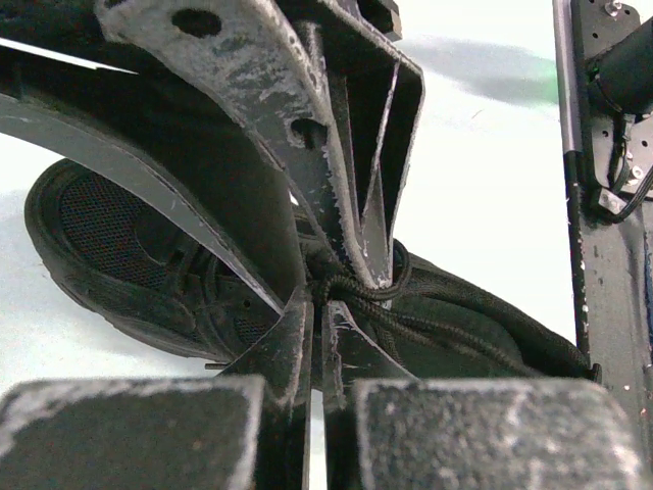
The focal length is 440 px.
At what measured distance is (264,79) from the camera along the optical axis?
0.259 ft

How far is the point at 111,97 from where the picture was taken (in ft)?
0.341

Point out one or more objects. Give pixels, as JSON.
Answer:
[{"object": "thin black laces", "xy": [370, 298]}]

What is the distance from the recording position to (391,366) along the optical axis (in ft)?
0.274

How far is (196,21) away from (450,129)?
0.990ft

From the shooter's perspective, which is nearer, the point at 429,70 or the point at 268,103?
the point at 268,103

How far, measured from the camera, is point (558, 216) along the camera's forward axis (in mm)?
342

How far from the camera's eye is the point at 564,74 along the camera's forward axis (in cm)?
38.3

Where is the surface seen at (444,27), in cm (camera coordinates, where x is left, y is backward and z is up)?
(-9.9, -36.6, 18.3)

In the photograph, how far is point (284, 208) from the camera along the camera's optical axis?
162 mm

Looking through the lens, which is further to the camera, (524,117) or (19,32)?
(524,117)

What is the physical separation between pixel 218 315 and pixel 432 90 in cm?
25.5

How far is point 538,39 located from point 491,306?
301 mm

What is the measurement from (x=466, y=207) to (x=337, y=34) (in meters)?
0.250

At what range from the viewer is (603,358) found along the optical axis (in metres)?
0.315

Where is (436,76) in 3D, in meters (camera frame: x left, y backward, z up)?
(-0.088, -0.350, 0.135)

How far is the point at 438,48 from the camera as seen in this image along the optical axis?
358mm

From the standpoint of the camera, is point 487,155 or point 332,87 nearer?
point 332,87
